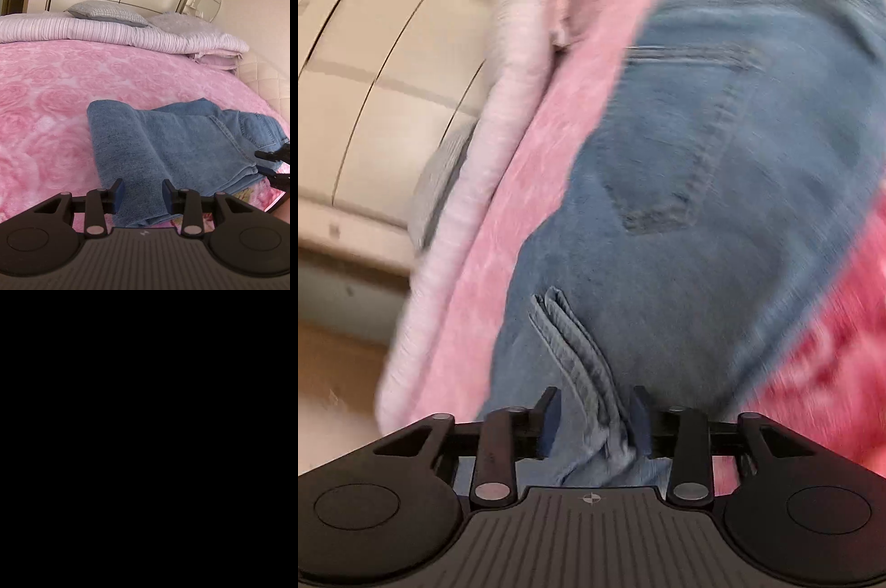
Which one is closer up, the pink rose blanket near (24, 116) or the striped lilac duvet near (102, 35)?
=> The nearer one is the pink rose blanket.
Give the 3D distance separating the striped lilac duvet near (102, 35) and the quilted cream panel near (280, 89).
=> They're about 1.133 meters apart.
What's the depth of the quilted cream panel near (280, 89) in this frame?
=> It's 0.804 meters away.
